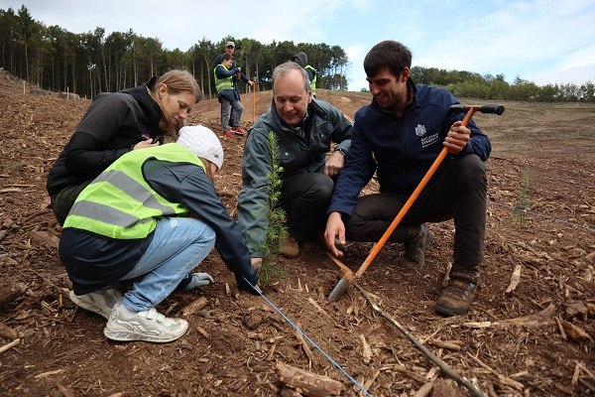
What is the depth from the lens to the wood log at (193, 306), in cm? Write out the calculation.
Edges: (181, 315), (206, 298)
True size across the view: about 18.3 cm
Apparent size = sqrt((206 - 181)^2 + (315 - 298)^2) = 30 px
Focal length: about 400 px
Depth = focal length * true size / apparent size = 400 * 18.3 / 30 = 244.0 cm
